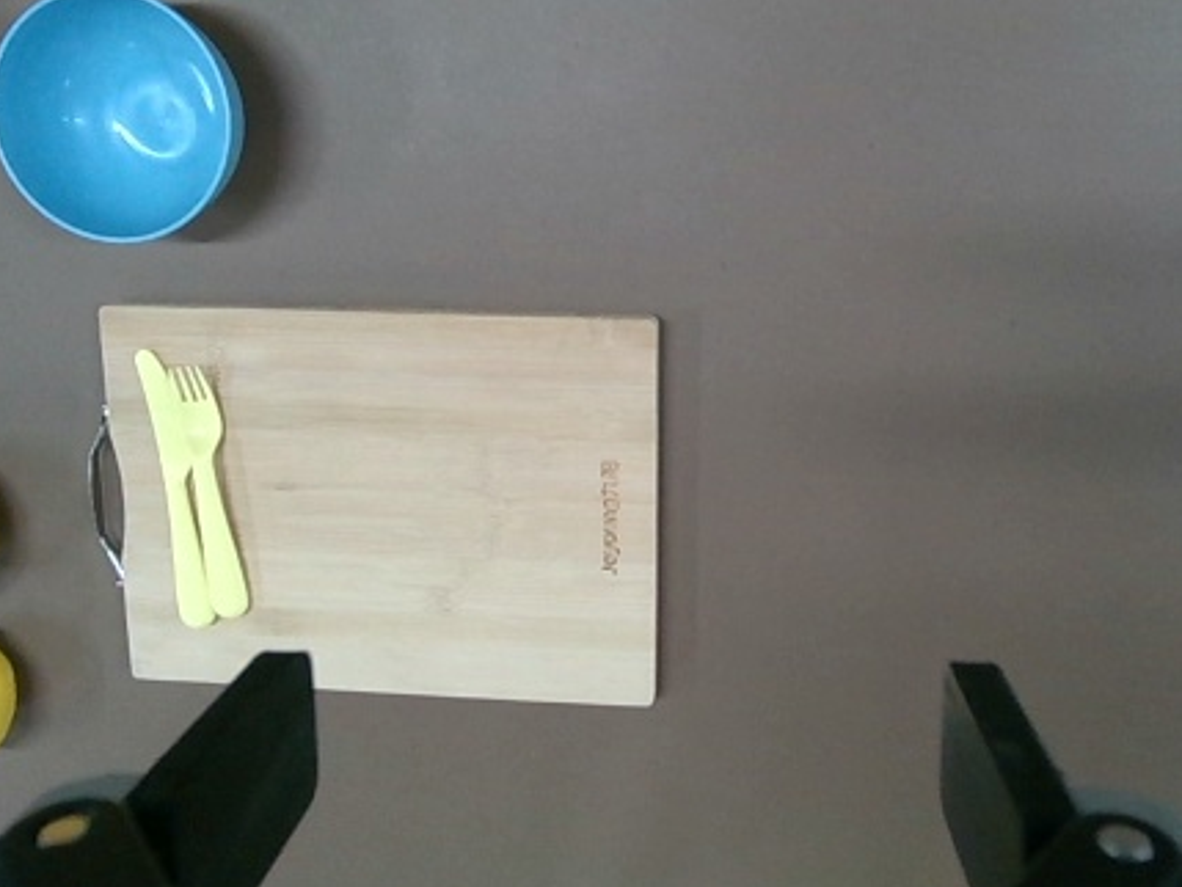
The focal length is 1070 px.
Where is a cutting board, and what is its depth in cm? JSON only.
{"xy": [442, 477], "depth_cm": 63.0}
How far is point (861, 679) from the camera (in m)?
0.65
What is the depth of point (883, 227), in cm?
60.1
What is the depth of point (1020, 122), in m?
0.59
